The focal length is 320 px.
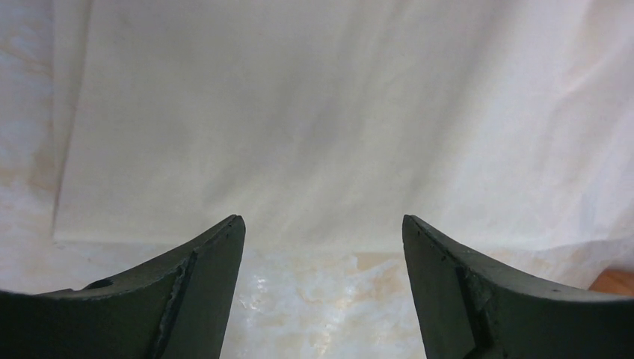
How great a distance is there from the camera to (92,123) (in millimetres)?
160

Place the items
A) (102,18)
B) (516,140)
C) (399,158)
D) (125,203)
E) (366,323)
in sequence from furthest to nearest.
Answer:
(366,323), (516,140), (399,158), (125,203), (102,18)

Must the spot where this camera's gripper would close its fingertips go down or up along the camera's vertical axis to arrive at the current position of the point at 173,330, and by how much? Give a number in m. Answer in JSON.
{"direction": "down", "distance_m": 0.018}

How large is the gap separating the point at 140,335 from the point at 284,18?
0.160 meters

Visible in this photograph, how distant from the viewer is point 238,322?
10.22 inches

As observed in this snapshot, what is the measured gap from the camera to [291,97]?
19.3 centimetres

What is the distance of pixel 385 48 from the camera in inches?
7.94

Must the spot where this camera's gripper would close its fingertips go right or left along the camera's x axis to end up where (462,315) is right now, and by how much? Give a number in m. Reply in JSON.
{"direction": "right", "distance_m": 0.037}

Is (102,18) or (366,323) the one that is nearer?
(102,18)

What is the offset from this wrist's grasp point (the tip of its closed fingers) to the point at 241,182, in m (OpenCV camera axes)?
(-0.052, -0.017, 0.056)

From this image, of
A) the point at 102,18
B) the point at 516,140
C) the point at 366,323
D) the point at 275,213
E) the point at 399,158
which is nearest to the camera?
the point at 102,18

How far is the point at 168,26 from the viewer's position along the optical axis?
0.154m

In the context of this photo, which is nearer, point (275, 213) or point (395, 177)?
point (275, 213)

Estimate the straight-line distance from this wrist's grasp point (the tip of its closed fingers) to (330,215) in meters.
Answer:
0.097

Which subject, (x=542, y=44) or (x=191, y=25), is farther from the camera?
(x=542, y=44)

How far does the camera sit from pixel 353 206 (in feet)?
0.819

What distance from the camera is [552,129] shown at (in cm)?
30.2

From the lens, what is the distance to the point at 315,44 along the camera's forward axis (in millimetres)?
185

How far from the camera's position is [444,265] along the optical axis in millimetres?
96

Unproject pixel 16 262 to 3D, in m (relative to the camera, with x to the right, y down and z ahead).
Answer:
(-0.168, 0.046, 0.176)

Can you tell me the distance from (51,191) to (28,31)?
77 millimetres

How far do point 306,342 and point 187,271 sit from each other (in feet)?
0.839

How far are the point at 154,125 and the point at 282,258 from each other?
0.132 metres

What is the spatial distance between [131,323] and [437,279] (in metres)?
0.084

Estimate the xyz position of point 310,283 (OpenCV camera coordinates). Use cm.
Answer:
(-1.0, 8.7, 27.1)

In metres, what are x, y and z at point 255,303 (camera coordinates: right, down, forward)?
(-0.054, 0.099, 0.257)

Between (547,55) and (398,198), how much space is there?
0.166m
